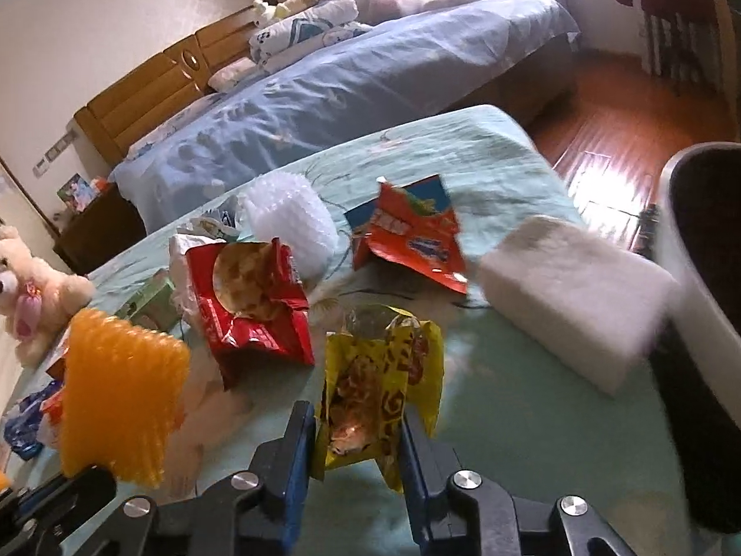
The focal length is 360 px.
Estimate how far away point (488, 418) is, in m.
0.13
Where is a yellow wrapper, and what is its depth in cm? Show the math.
Position in the image: (384, 362)
Edge pixels: (323, 390), (439, 404)
Size in the image = sqrt((439 - 323)**2 + (404 - 390)**2) = 117 px
Real size ~ 3.8 cm
Depth = focal length * real size / size in the image = 360 * 3.8 / 117 = 11.7 cm
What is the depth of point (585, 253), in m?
0.12
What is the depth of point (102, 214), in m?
1.74
